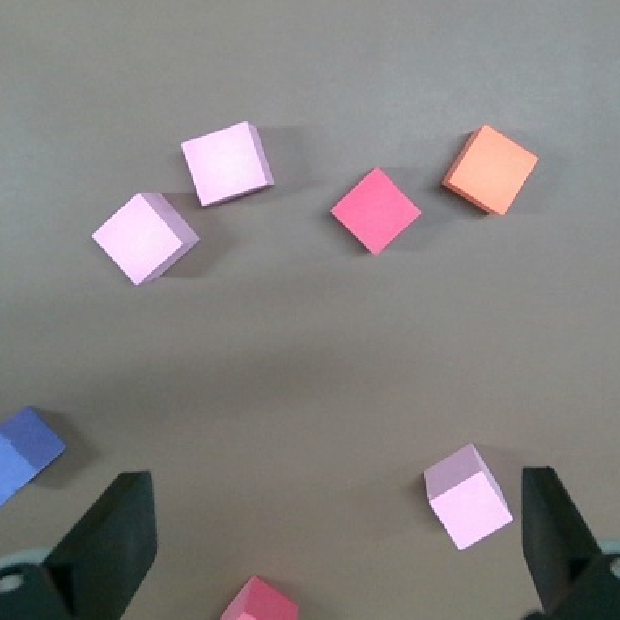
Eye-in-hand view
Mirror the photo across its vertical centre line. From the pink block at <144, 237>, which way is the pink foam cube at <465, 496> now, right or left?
left

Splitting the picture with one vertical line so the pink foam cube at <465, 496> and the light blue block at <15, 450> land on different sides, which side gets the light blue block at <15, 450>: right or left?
left

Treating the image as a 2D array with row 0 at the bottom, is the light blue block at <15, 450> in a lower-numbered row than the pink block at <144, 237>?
yes

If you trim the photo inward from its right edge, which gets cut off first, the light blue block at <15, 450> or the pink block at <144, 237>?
the pink block

